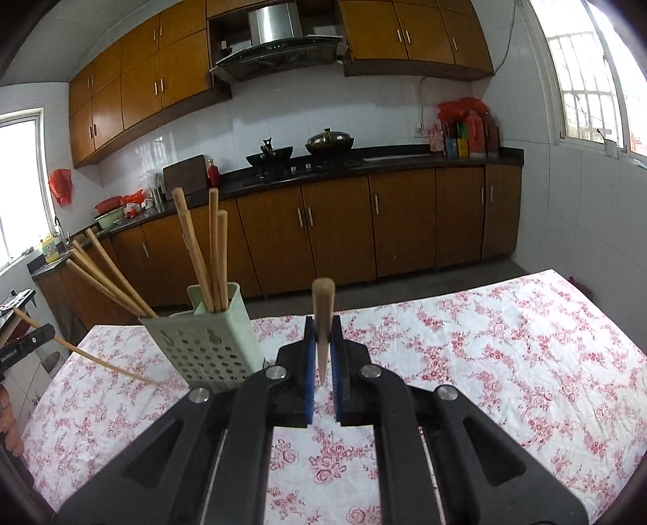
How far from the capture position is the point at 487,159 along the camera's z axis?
1268 millimetres

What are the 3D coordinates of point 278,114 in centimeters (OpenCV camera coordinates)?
(-32.1, -110.0, 157.1)

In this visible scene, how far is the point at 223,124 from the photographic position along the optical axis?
1.578 m

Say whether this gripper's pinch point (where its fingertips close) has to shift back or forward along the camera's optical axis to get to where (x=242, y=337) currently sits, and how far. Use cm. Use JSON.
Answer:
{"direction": "forward", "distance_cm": 12.6}

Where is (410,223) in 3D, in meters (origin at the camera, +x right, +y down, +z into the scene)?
(0.519, -0.234, 1.389)

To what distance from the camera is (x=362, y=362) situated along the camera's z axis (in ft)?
0.286

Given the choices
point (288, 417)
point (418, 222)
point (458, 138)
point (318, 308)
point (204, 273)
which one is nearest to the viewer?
point (288, 417)

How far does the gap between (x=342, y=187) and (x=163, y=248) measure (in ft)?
3.959

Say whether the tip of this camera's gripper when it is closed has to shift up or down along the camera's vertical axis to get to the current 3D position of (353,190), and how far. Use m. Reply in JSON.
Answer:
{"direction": "up", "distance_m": 0.434}

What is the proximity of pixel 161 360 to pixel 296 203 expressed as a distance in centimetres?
110.9

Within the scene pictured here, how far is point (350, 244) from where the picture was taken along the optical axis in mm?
1441

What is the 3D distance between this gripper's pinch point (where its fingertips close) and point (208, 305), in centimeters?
14.1

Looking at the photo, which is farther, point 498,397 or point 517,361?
point 517,361

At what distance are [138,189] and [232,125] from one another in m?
1.071

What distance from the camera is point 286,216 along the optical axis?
1.358m

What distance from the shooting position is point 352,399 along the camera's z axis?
2.79 inches

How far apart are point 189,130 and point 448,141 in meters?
2.002

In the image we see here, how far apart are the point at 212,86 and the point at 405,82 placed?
1392mm

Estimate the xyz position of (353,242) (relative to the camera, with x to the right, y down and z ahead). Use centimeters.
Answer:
(17.8, -12.5, 143.6)

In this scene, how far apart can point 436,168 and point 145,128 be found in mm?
2153

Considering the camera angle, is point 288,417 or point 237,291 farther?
point 237,291

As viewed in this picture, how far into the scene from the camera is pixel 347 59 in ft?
4.042

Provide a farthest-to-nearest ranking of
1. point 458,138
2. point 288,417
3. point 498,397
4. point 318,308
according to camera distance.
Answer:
point 458,138, point 498,397, point 318,308, point 288,417

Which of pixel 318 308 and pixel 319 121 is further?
pixel 319 121

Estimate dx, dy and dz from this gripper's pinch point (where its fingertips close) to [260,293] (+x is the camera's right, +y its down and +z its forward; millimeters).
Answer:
(-406, 158, 1450)

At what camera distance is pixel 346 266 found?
150.6cm

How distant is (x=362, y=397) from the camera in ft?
0.236
